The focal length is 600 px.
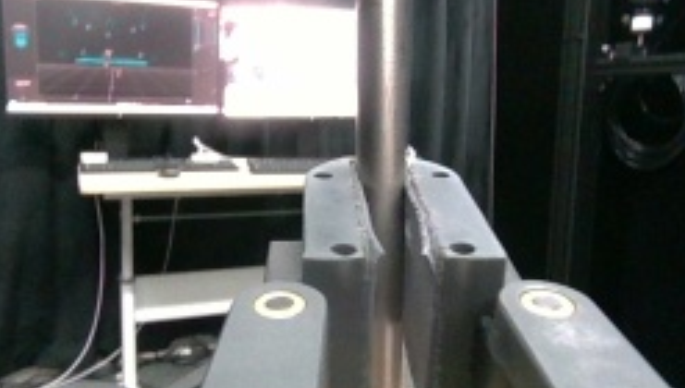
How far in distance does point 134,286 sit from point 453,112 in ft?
4.622

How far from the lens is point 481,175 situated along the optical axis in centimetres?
255.6

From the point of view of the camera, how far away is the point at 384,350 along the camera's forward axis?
93 millimetres

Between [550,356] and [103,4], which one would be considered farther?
[103,4]

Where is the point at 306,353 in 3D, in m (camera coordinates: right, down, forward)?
(-0.004, 0.016, 0.062)

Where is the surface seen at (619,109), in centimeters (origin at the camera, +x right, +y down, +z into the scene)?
(68.5, -21.0, 151.1)

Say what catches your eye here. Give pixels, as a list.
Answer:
- cutlery [381,12]

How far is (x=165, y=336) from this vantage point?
2138mm

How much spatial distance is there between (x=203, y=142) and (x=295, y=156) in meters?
0.327

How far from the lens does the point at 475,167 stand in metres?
2.539

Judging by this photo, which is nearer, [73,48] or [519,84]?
[519,84]

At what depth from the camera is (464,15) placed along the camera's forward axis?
2410 millimetres

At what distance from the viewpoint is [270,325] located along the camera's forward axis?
0.066m

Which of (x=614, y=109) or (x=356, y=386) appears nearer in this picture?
(x=356, y=386)

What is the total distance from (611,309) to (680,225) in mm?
293

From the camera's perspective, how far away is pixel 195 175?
1578 mm

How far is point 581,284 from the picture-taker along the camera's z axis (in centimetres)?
155.7

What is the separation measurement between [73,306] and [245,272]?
0.571m
